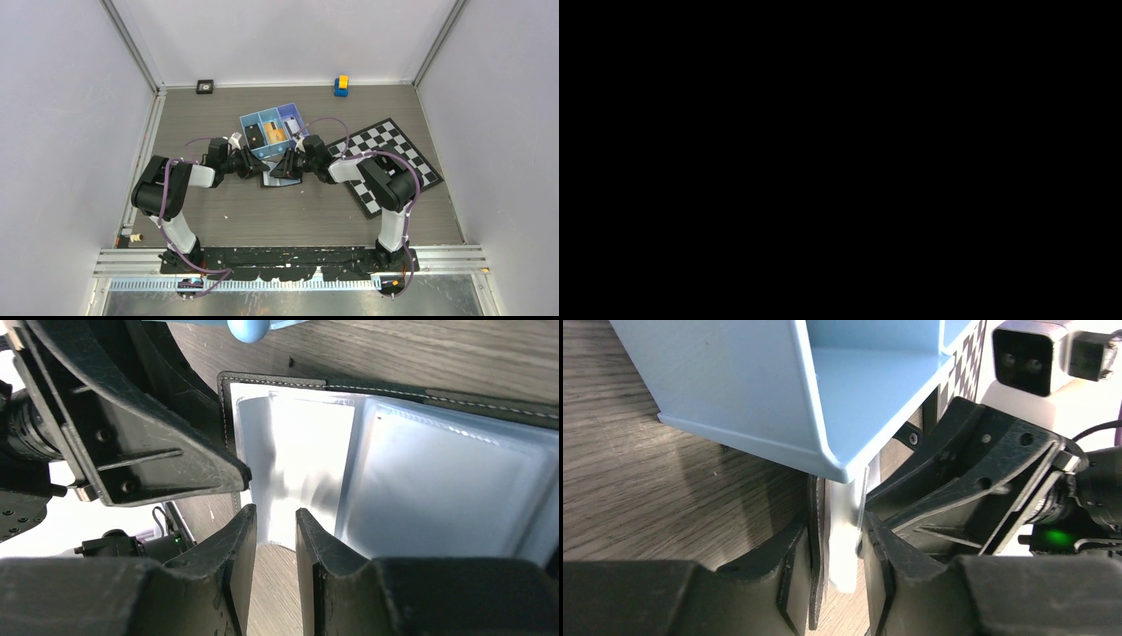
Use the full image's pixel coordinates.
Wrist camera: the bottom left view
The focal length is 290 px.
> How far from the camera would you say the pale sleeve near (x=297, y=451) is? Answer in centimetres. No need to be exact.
14cm.
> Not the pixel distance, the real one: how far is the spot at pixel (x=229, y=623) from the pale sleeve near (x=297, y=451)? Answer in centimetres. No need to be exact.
9cm.
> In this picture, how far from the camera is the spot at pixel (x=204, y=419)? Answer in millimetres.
159mm.
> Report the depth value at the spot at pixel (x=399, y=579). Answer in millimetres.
33mm.
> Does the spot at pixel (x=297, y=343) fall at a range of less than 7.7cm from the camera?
No.
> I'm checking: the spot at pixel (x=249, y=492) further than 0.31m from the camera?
No.
